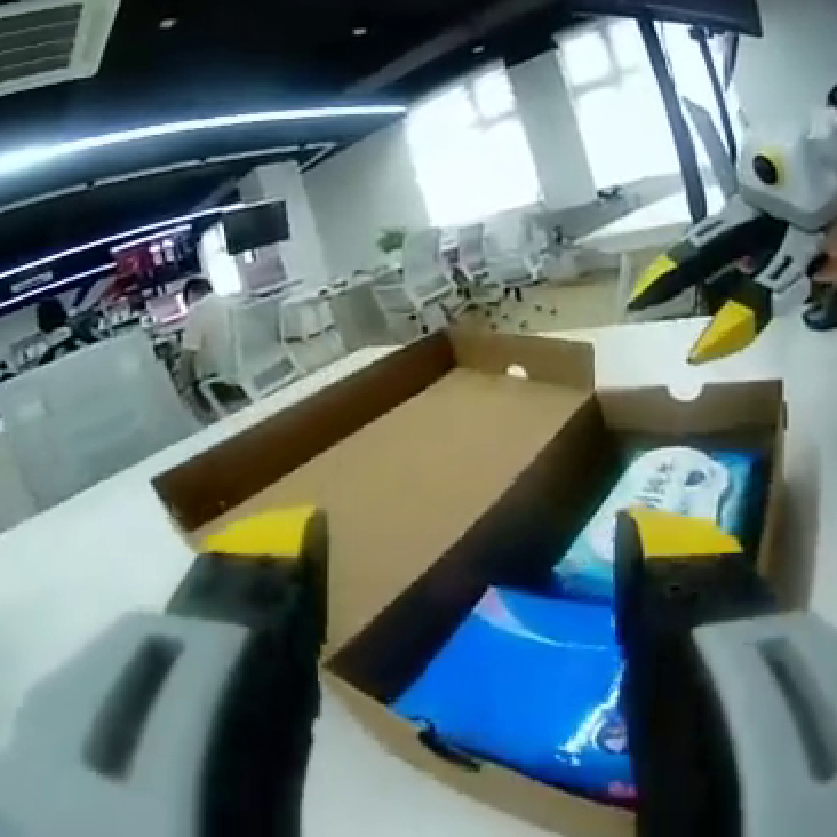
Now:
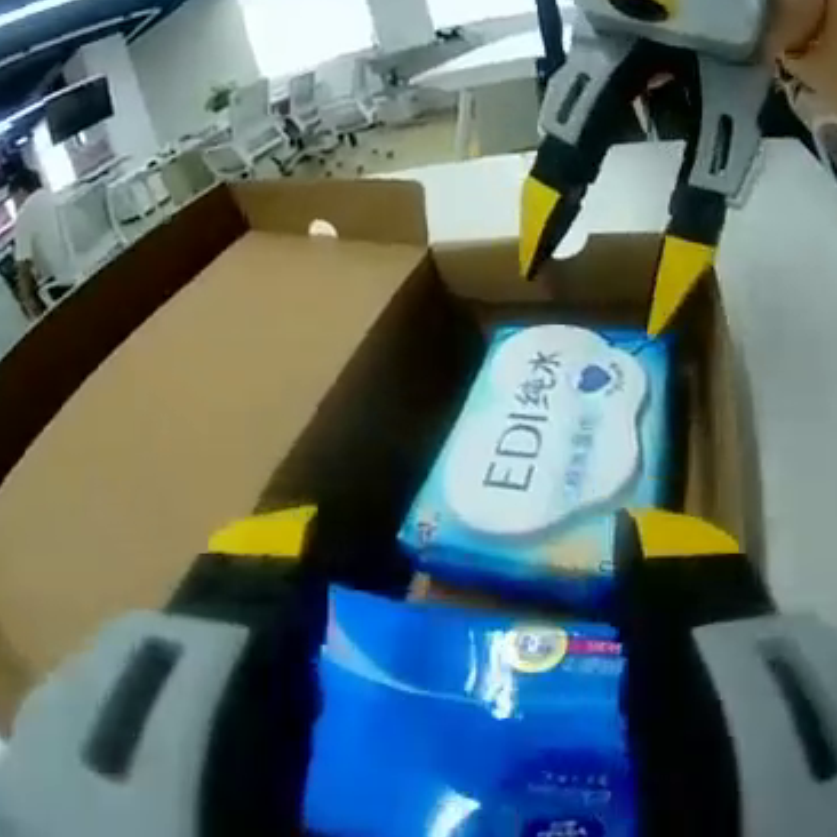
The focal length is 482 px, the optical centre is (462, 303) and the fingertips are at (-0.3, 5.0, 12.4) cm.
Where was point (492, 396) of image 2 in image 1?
[628, 489]
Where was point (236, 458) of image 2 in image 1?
[436, 522]
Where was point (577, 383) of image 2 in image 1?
[684, 480]
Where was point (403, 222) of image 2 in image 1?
[577, 372]
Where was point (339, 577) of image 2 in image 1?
[502, 584]
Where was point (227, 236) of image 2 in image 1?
[440, 370]
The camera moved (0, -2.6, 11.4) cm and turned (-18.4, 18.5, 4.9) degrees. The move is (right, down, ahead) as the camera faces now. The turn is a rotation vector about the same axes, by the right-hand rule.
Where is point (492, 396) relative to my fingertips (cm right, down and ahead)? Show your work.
In image 1: (628, 489)
Lens distortion: too large to triangulate
Estimated depth ~ 20.7 cm
Right of the camera = (x - centre x) * depth / focal length = (492 - 462) * 20.7 / 482 = 1.3 cm
Down from the camera = (y - centre y) * depth / focal length = (396 - 303) * 20.7 / 482 = 4.0 cm
Offset = (right, down, depth) - fingertips = (1.3, 4.0, 20.7) - (-0.3, 5.0, 12.4) = (1.6, -1.0, 8.3) cm
Between the fingers? no
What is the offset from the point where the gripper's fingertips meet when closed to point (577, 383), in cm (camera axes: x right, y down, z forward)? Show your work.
In image 1: (684, 480)
Lens distortion: too large to triangulate
Estimated depth ~ 19.9 cm
Right of the camera ~ 4.9 cm
Down from the camera ~ 3.4 cm
Offset = (right, down, depth) - fingertips = (4.9, 3.4, 19.9) - (-0.3, 5.0, 12.4) = (5.2, -1.6, 7.5) cm
Between the fingers? no
